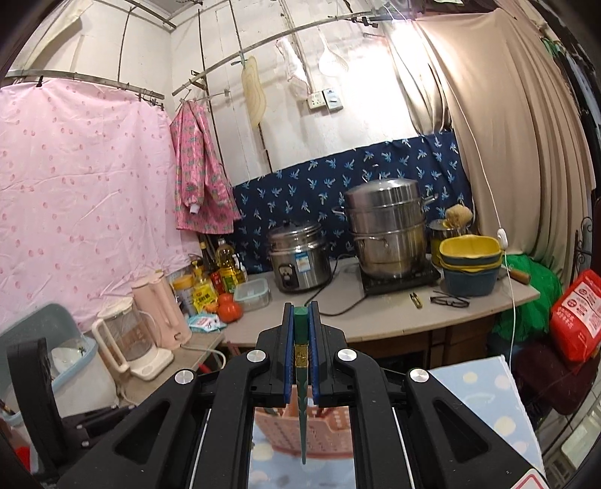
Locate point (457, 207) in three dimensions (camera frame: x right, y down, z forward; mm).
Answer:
(599, -146, 738)

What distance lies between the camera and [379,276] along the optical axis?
77.2cm

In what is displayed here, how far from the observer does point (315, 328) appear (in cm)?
9.5

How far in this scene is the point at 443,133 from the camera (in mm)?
856

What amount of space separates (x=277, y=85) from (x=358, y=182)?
28.47 inches

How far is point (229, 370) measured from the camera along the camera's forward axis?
0.07 m

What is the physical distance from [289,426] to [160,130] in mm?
1352

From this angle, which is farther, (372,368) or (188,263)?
(188,263)

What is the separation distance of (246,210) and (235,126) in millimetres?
514

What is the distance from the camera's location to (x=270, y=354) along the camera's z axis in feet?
0.27

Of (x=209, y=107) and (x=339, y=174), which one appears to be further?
(x=209, y=107)

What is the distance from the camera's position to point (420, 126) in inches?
38.05

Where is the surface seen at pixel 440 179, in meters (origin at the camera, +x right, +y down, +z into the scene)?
(0.625, -0.297, 0.881)

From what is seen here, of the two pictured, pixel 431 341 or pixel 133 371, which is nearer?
pixel 133 371

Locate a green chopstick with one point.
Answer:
(302, 399)

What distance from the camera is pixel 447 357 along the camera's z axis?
663mm

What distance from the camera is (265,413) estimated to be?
27.4 centimetres

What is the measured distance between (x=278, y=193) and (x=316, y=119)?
446 millimetres
